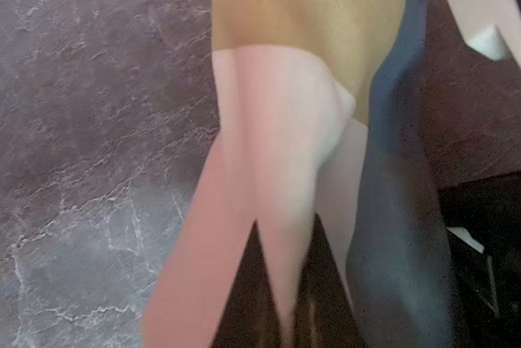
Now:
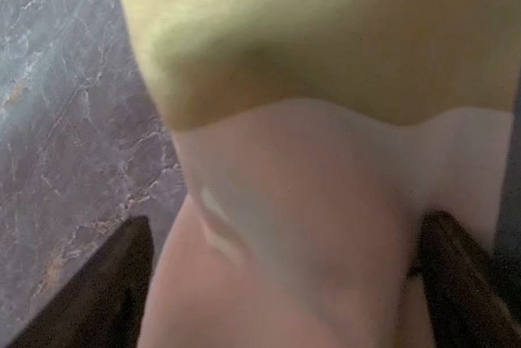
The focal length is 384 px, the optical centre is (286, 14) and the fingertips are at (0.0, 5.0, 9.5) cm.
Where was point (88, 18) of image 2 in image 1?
out of view
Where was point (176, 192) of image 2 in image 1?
[72, 226]
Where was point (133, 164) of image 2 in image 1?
[30, 209]
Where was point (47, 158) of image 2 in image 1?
out of view
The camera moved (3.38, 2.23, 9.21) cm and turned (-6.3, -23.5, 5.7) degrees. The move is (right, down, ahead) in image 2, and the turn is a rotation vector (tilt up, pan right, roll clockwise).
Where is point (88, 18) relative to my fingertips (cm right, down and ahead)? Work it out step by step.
Same point in image 1: out of view, so can't triangulate
Estimated depth ≈ 20.7 cm
Right of the camera = (x - centre x) · depth / focal length = (88 - 286) · 20.7 / 384 = -10.7 cm
Down from the camera = (y - centre y) · depth / focal length = (18 - 14) · 20.7 / 384 = 0.2 cm
From the fingertips = (right, down, depth) - fingertips = (-10.7, 0.2, 20.7) - (0.0, 5.0, 9.5) = (-10.7, -4.8, 11.2) cm
Between the fingers? no
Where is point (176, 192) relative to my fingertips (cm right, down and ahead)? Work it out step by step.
Same point in image 1: (72, 226)
Lens distortion: small
Corrected for the turn = (72, 226) rotated by (6.3, 23.5, -5.7) degrees = (269, 164)
Disparity in x = 269 - 176 = 93 px
Pixels from centre = 269 - 286 = -17 px
Depth = (focal length · move right - pixels from centre · move ahead) / disparity = (384 · 3.38 - (-17) · 9.21) / 93 = (1297.92 - (-156.57)) / 93 = 1454.49 / 93 = 15.6 cm
Right of the camera ≈ -4.5 cm
Down from the camera ≈ 6.8 cm
From the fingertips = (right, down, depth) - fingertips = (-4.5, 6.8, 15.6) - (0.0, 5.0, 9.5) = (-4.5, 1.8, 6.1) cm
Between the fingers? no
